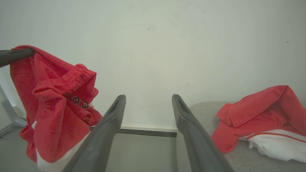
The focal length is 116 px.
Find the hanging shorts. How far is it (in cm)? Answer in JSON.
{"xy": [52, 102], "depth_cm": 15.8}
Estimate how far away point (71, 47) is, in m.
0.55
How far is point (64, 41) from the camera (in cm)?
53.6
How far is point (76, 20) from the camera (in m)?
0.49
